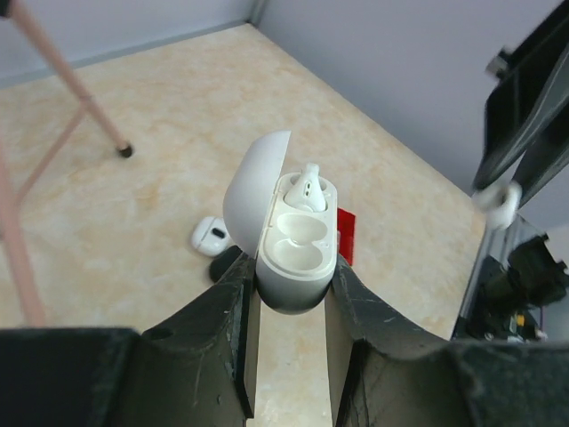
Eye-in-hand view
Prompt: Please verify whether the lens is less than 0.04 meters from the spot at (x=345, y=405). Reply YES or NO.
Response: NO

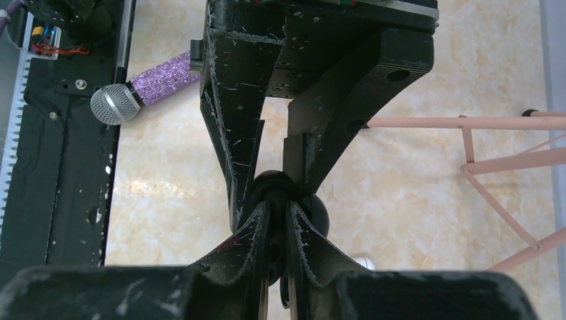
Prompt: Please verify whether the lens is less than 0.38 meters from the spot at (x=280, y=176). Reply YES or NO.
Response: YES

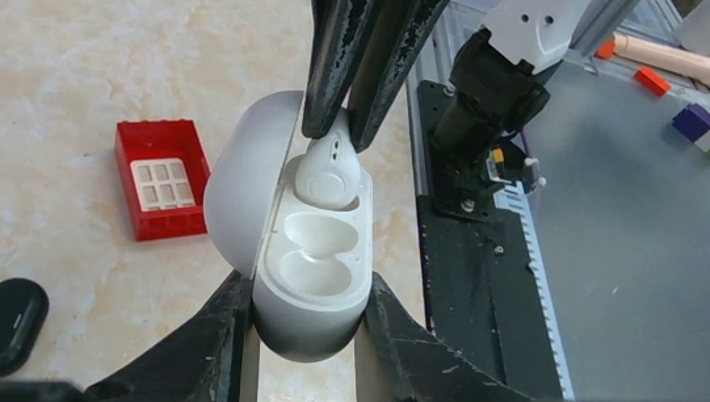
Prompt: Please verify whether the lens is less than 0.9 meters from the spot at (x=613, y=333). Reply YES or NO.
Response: YES

